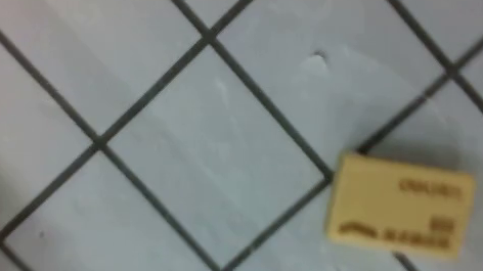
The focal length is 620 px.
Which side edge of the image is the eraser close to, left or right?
Right.
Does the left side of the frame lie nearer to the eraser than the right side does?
No.
